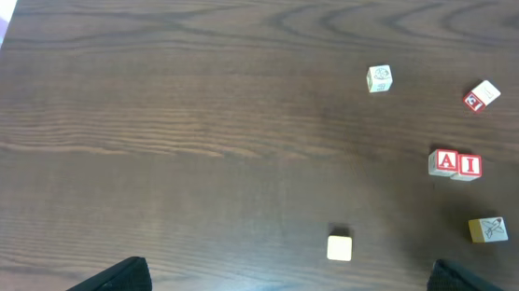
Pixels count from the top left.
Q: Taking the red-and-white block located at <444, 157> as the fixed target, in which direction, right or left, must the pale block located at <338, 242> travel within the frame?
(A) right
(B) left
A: A
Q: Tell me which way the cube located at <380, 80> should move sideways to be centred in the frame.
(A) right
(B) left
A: B
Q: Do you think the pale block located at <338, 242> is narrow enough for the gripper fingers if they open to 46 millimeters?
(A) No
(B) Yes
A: B
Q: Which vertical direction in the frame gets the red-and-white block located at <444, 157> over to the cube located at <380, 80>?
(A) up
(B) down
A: A
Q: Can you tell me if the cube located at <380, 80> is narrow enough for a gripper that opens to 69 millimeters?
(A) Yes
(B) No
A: A
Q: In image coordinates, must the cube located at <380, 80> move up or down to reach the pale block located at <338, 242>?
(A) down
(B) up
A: A
